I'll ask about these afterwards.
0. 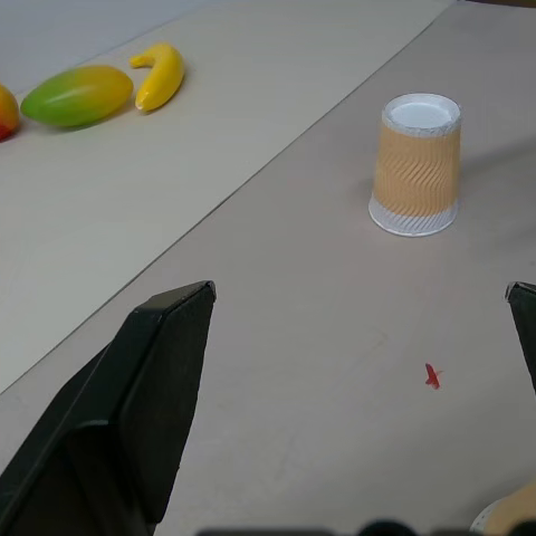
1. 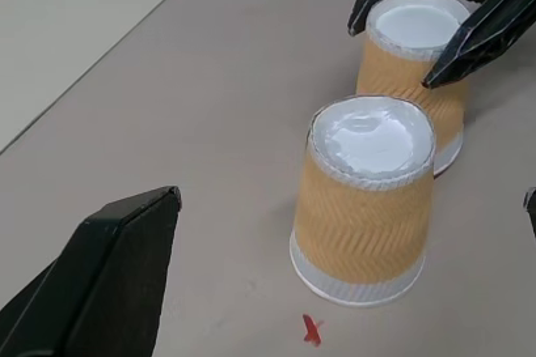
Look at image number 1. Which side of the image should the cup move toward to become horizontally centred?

Left.

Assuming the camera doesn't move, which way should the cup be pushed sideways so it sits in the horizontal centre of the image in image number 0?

Left.

